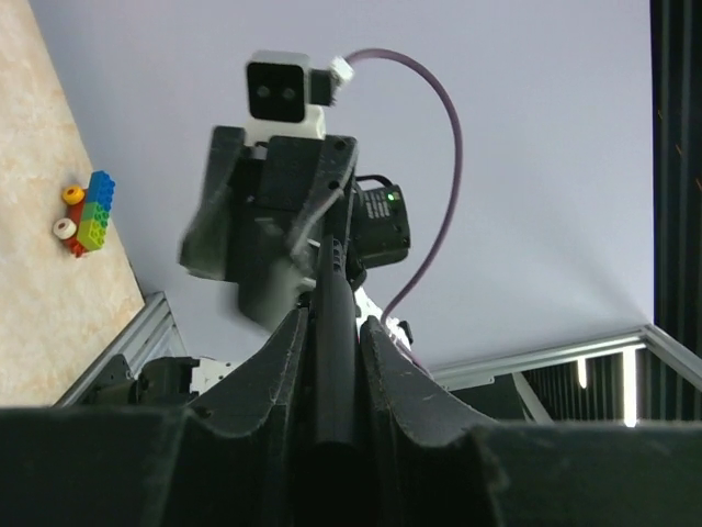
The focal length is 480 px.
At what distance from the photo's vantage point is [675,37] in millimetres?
2347

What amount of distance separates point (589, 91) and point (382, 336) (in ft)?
2.79

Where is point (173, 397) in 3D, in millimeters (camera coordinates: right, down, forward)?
(-222, 168, 582)

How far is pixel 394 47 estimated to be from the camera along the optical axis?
779 mm

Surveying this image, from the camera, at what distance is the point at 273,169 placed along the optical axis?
0.31 meters

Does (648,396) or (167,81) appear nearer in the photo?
(167,81)

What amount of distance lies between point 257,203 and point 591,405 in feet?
15.05

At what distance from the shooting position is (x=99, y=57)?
0.77 metres

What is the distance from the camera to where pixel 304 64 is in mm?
311

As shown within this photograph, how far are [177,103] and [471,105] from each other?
502 millimetres

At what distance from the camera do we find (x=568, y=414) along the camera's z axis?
4.64 meters

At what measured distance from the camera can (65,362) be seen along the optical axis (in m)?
0.60

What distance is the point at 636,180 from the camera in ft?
2.84

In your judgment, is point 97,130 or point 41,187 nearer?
point 41,187

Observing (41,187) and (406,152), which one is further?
(406,152)

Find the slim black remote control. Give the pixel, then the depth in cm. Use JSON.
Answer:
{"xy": [333, 331], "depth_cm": 12.2}

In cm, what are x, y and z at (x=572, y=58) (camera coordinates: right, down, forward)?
(36.5, -33.9, 79.3)

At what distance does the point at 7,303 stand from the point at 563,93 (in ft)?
2.86
